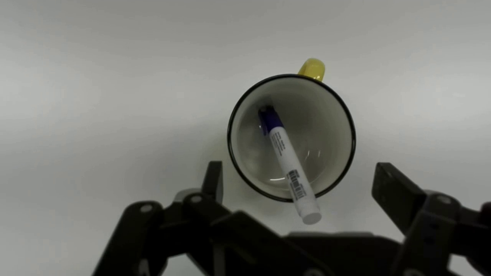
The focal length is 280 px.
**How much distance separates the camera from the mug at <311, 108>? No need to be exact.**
24 centimeters

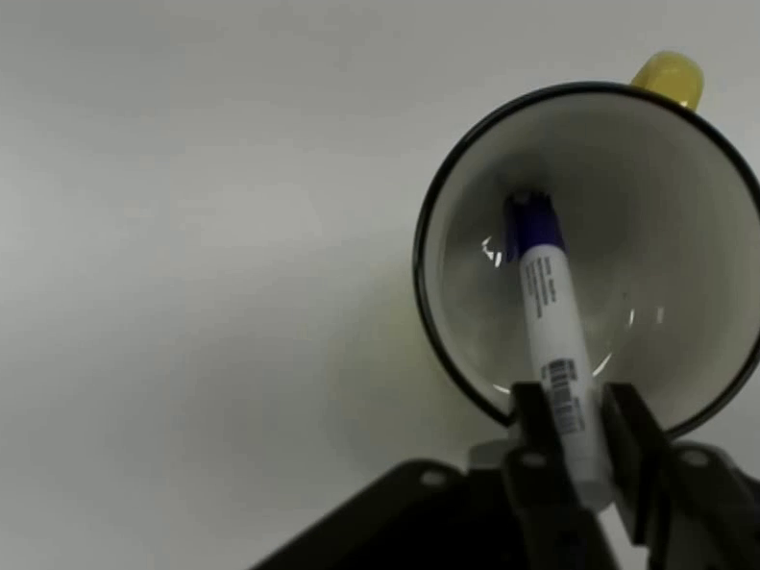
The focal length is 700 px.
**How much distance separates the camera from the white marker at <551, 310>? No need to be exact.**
19 centimeters

